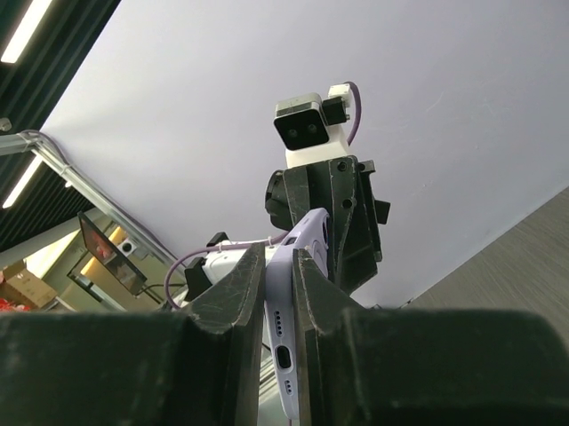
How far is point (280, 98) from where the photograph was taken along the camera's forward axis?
2.493 feet

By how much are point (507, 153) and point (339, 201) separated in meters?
0.654

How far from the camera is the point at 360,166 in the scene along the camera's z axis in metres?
0.297

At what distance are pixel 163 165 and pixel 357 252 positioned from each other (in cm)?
67.8

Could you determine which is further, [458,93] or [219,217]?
[219,217]

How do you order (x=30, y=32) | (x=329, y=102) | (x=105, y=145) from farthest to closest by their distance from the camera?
(x=30, y=32) > (x=105, y=145) > (x=329, y=102)

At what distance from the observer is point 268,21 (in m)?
0.708

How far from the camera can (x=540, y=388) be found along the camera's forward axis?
0.097ft

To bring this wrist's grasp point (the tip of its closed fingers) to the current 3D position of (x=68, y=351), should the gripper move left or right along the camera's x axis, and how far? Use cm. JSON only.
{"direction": "left", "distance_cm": 1.7}

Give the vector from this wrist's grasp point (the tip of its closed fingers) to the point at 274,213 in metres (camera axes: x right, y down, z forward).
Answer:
(-0.011, -0.017, 0.253)

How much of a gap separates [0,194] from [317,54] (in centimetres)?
357.4

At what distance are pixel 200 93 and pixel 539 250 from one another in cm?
74.8

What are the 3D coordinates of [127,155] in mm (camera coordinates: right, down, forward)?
(-387, -139, 846)

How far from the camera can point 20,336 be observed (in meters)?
0.032

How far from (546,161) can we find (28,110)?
308.7 cm

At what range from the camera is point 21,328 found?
3.3cm

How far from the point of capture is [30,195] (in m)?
3.546

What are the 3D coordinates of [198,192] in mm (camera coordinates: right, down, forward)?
(-214, -50, 857)

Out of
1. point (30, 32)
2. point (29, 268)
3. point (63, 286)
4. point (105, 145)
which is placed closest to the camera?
point (105, 145)

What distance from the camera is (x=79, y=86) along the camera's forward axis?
80.1cm

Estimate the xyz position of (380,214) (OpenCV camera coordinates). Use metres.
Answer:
(0.104, 0.002, 0.386)

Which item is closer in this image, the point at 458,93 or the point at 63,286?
the point at 458,93

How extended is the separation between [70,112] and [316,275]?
927mm

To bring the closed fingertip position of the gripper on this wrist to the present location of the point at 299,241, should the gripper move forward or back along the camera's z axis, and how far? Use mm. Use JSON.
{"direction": "forward", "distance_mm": 41}

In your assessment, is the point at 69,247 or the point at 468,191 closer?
the point at 468,191

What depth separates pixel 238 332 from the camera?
63mm

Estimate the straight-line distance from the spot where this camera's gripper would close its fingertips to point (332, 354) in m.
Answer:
0.104
